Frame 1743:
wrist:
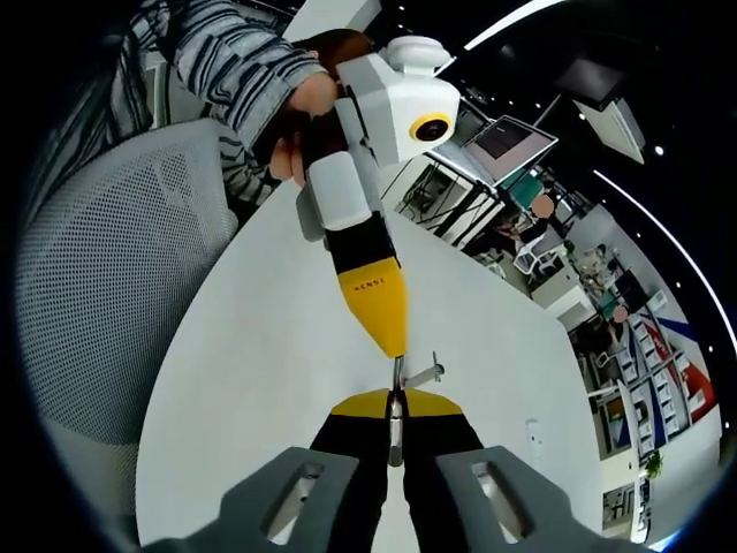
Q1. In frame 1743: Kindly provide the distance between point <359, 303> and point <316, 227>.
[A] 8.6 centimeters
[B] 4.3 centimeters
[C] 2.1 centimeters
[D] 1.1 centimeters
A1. B

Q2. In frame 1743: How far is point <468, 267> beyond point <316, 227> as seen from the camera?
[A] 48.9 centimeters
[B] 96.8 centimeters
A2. A

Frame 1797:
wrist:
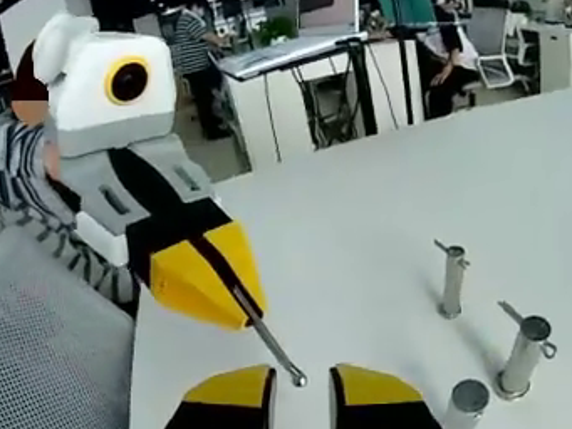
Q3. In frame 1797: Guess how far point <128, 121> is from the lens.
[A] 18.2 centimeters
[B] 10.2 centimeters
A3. A

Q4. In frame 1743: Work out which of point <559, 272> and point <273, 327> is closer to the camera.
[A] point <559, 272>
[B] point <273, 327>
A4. B

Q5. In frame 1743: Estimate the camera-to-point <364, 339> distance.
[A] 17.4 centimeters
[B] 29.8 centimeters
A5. B

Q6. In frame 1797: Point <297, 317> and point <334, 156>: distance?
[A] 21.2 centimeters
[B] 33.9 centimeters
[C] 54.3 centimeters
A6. B

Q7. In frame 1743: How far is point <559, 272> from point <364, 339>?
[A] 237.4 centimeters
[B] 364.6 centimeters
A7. B

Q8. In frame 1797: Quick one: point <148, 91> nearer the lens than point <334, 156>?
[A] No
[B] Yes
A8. B

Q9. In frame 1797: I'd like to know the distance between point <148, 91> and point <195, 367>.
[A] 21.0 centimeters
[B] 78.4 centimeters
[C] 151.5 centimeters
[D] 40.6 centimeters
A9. A

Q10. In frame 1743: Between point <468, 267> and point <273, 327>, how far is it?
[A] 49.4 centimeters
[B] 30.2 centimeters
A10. A

